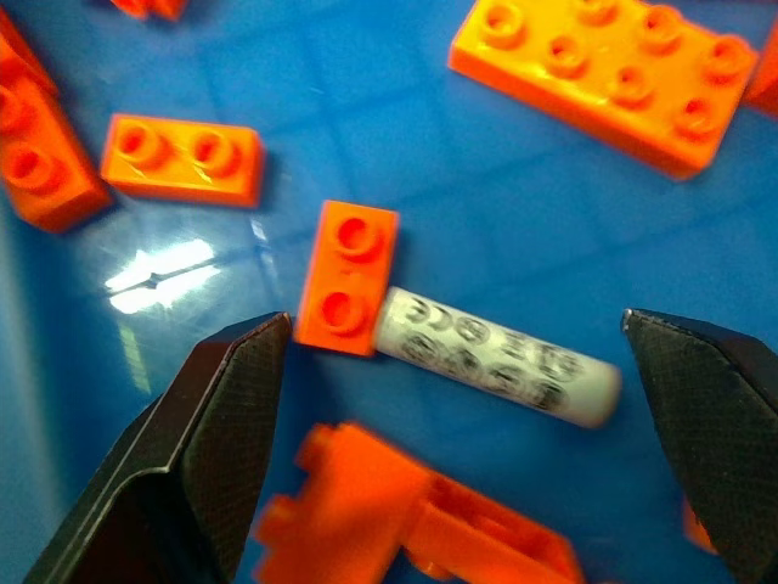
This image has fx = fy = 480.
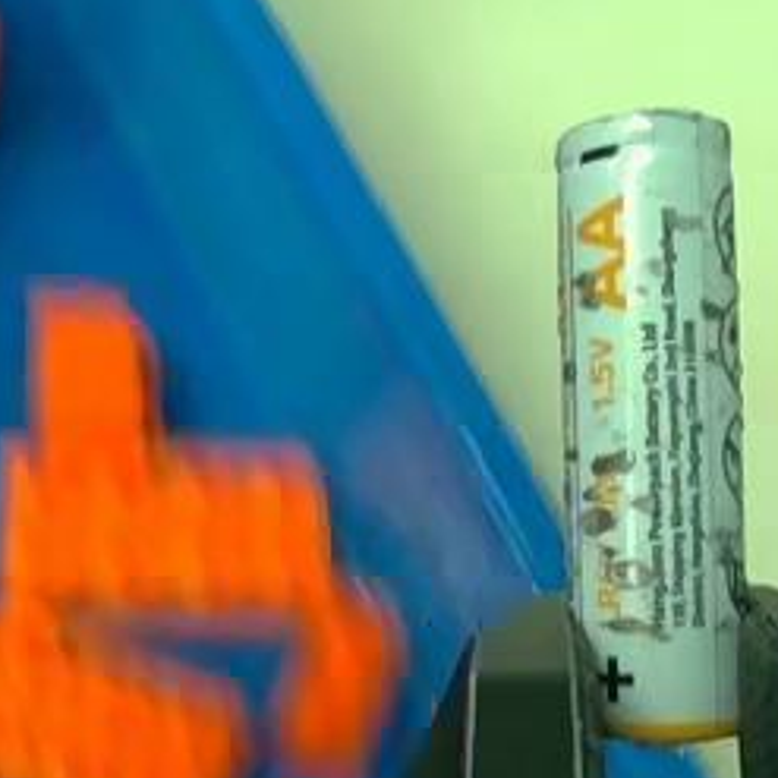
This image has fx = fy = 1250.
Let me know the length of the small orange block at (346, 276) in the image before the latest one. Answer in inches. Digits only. 1.2
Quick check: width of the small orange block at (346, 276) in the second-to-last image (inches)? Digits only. 0.7
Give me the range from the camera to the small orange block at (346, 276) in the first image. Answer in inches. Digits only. 4.0
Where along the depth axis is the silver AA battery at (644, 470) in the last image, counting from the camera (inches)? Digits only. 3.7
